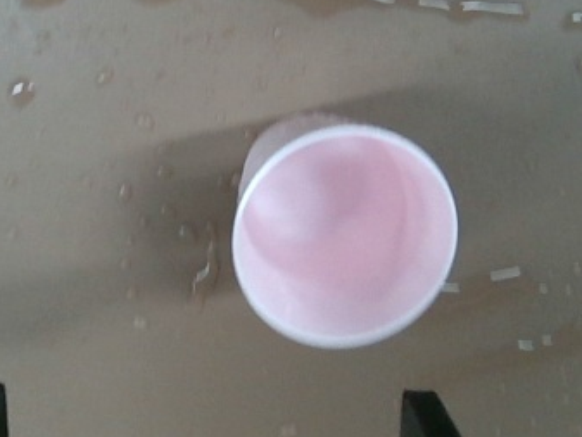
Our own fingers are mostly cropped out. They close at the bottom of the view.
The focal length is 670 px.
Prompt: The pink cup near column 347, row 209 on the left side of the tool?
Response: no

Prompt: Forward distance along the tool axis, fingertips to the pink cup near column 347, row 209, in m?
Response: 0.140m along the approach axis.

